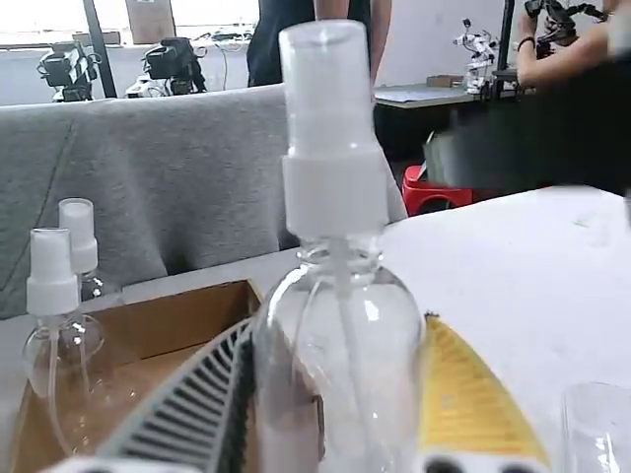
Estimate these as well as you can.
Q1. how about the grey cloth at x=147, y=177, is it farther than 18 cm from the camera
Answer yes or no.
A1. yes

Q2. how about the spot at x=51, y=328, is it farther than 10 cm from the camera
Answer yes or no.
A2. yes

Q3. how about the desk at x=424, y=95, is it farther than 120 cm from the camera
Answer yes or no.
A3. yes

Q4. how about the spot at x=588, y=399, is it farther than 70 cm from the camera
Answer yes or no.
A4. no

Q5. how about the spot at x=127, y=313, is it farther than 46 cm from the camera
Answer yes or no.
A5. no

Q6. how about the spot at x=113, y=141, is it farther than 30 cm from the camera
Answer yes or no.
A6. yes

